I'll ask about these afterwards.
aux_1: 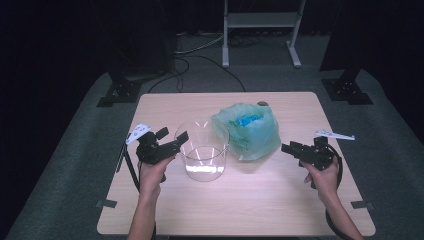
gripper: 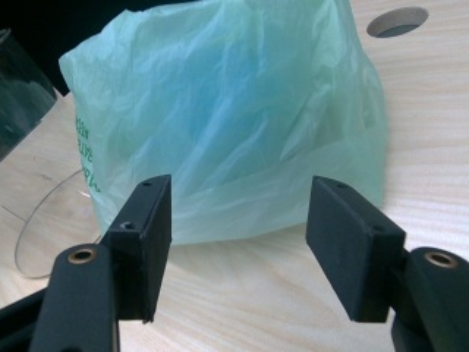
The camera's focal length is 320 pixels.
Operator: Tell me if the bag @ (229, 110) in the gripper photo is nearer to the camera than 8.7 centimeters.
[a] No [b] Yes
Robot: [a] No
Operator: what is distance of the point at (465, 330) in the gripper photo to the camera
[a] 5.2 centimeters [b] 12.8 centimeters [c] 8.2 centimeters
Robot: [a] 5.2 centimeters
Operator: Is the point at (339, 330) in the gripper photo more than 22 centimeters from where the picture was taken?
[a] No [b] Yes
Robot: [a] No
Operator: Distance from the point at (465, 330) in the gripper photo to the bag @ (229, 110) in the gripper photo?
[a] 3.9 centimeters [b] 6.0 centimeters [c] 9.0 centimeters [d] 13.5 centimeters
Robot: [d] 13.5 centimeters
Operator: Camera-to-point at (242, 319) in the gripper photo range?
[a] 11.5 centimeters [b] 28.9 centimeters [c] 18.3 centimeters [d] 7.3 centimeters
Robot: [c] 18.3 centimeters
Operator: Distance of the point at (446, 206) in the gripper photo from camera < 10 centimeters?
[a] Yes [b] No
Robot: [b] No
